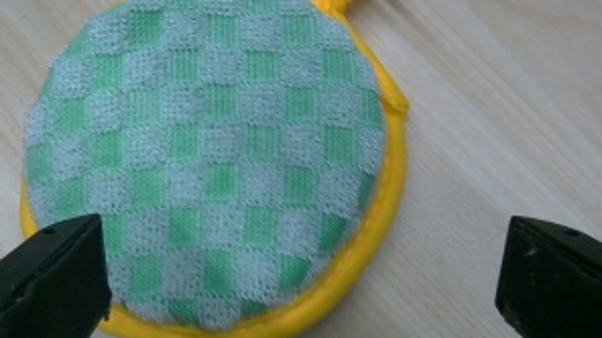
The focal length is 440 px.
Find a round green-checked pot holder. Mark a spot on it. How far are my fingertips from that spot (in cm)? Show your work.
Where the fingertips would meet: at (298, 231), depth ≈ 11.2 cm
Round green-checked pot holder: at (208, 153), depth ≈ 12.3 cm
Forward = object depth - fingertip depth = 12.3 - 11.2 = 1.1 cm
Right of the fingertips ≈ -2.4 cm
Down from the fingertips ≈ -2.1 cm
Distance = sqrt(forward^2 + right^2 + down^2) = sqrt(1.1^2 + (-2.4)^2 + (-2.1)^2) = 3.4 cm
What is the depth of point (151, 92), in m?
0.13
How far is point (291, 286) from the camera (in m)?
0.12
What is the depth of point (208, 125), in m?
0.12
